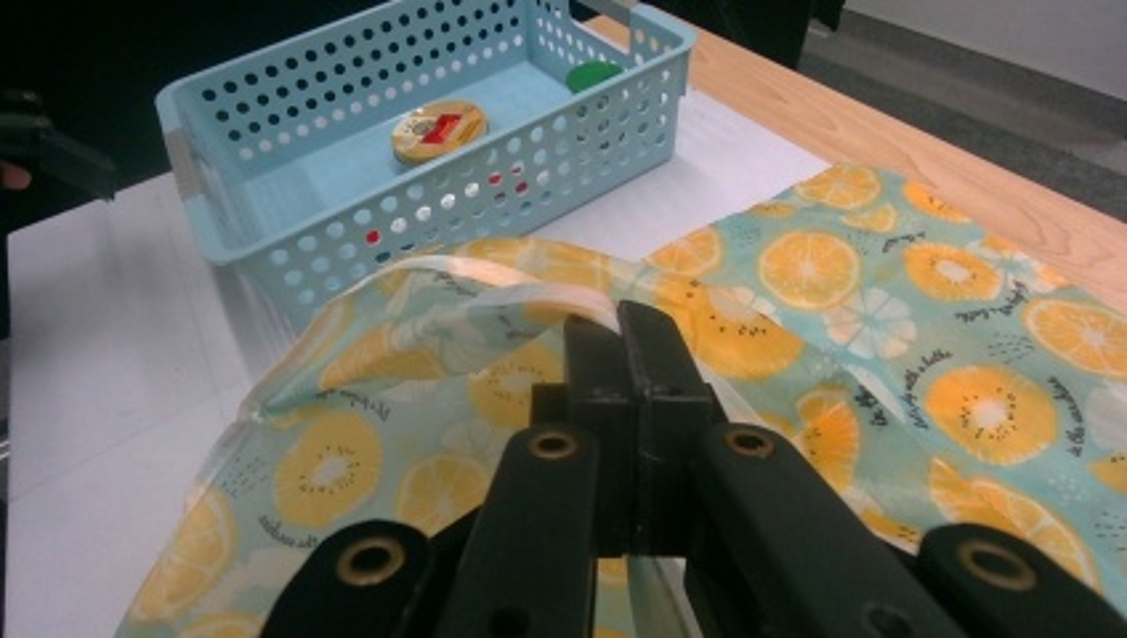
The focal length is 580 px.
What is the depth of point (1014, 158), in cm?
127.2
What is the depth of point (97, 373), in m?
0.341
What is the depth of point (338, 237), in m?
0.292
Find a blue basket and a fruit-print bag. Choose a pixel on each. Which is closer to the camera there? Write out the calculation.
Blue basket: at (288, 208), depth ≈ 41.6 cm
Fruit-print bag: at (889, 338), depth ≈ 28.2 cm
Depths: 28.2 < 41.6
Closer to the camera: fruit-print bag
